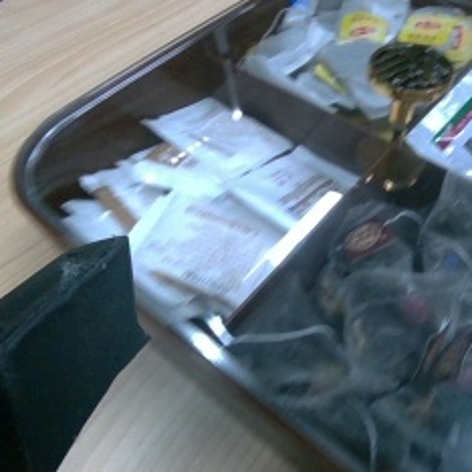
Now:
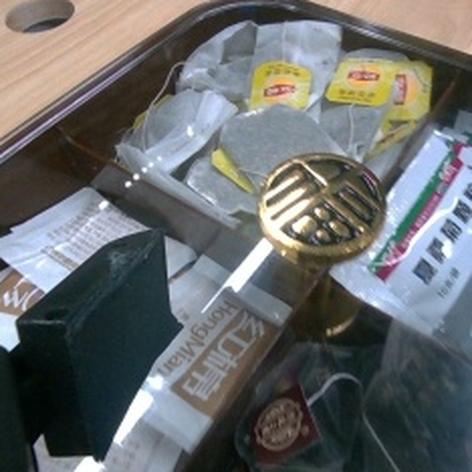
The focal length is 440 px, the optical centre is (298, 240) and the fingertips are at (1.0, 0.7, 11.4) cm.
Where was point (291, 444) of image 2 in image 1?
[373, 245]
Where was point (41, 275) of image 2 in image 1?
[183, 146]
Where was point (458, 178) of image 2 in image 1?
out of view
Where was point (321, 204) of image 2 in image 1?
[410, 69]
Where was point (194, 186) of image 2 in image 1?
[302, 87]
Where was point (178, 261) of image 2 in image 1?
[281, 147]
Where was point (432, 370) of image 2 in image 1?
out of view
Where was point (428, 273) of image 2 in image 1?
out of view
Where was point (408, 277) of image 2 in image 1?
[459, 150]
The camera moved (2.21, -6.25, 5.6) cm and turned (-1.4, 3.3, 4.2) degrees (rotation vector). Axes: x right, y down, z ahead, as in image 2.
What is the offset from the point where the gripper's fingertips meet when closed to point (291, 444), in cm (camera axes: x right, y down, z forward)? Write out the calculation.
In image 1: (373, 245)
Lens distortion: small
Corrected for the turn = (373, 245) rotated by (1.4, -3.3, -4.2) degrees = (347, 230)
Parallax in y = 230 - 444 = -214 px
Pixels from centre = 230 - 240 = -10 px
Depth = (focal length * move down - pixels from centre * move ahead) / parallax = (440 * (-6.25) - (-10) * 5.6) / (-214) = (-2750 - (-56)) / (-214) = -2694 / (-214) = 12.6 cm
Right of the camera = (x - centre x) * depth / focal length = (291 - 298) * 12.6 / 440 = -0.2 cm
Down from the camera = (y - centre y) * depth / focal length = (444 - 240) * 12.6 / 440 = 5.8 cm
From the fingertips = (right, down, depth) - fingertips = (-0.2, 5.8, 12.6) - (1.0, 0.7, 11.4) = (-1.2, 5.1, 1.2) cm
Would the fingertips close on that exact spot? no
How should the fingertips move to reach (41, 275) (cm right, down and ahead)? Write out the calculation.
In image 1: (183, 146)
Lens distortion: small
Corrected for the turn = (183, 146) rotated by (1.4, -3.3, -4.2) degrees = (148, 143)
Parallax in y = 143 - 275 = -132 px
Pixels from centre = 143 - 240 = -97 px
Depth = (focal length * move down - pixels from centre * move ahead) / parallax = (440 * (-6.25) - (-97) * 5.6) / (-132) = (-2750 - (-543.2)) / (-132) = -2206.8 / (-132) = 16.7 cm
Right of the camera = (x - centre x) * depth / focal length = (41 - 298) * 16.7 / 440 = -9.8 cm
Down from the camera = (y - centre y) * depth / focal length = (275 - 240) * 16.7 / 440 = 1.3 cm
From the fingertips = (right, down, depth) - fingertips = (-9.8, 1.3, 16.7) - (1.0, 0.7, 11.4) = (-10.8, 0.6, 5.3) cm
Would the fingertips close on that exact spot? no
